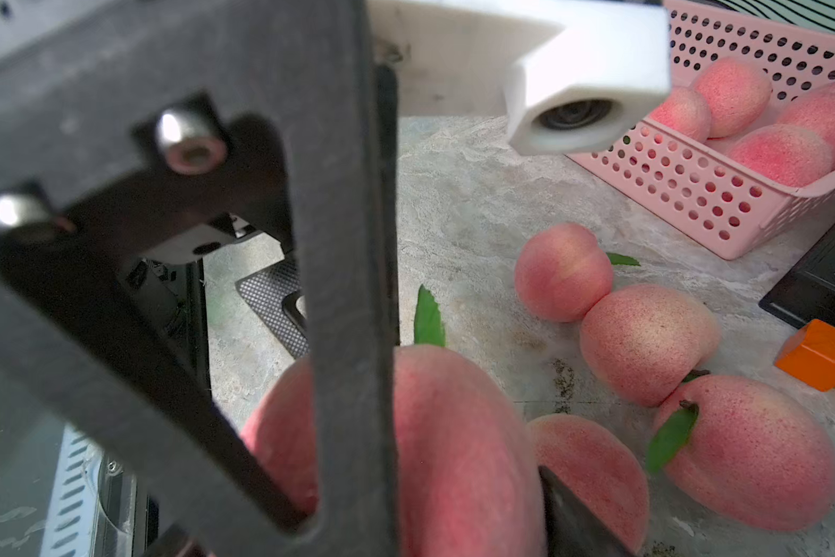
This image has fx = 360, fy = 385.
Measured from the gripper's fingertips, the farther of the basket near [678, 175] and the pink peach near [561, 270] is the basket.
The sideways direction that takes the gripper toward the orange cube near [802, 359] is right.
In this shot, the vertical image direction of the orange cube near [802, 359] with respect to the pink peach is down.
